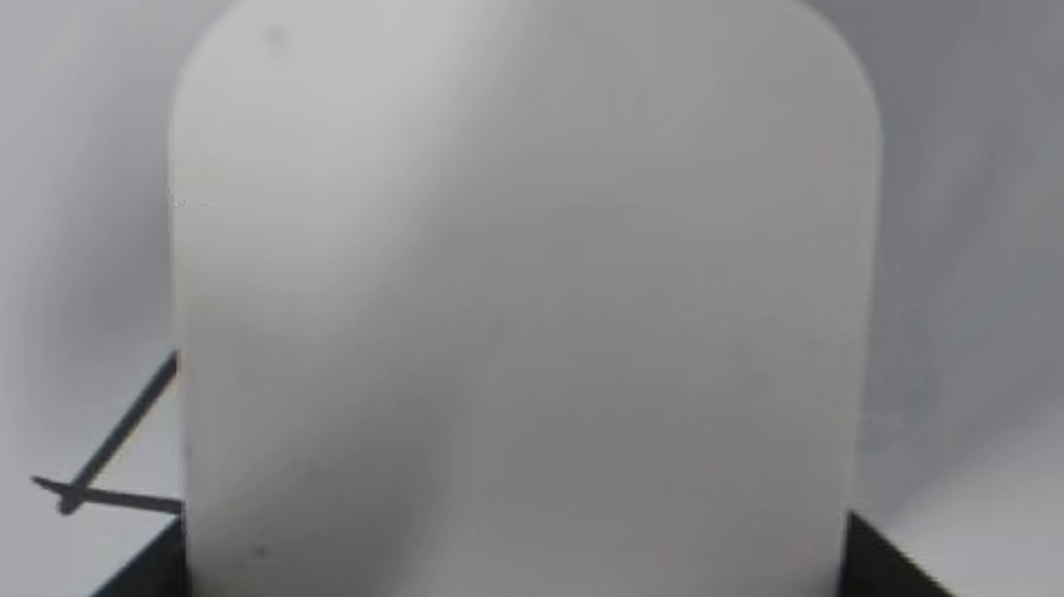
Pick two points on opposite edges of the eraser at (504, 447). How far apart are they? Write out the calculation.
True size ≈ 5.7 cm
Endpoints: (186, 447), (855, 447)
Size in pixels = 855 - 186 = 669 px
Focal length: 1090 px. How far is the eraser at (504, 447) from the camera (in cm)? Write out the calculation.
Depth = focal length * true size / size in pixels = 1090 * 5.7 / 669 = 9.3 cm
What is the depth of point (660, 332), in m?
0.091
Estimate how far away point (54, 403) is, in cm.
15.2
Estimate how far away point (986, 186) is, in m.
0.130
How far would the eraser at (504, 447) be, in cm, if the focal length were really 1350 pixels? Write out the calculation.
Depth = focal length * true size / size in pixels = 1350 * 5.7 / 669 = 11.5 cm
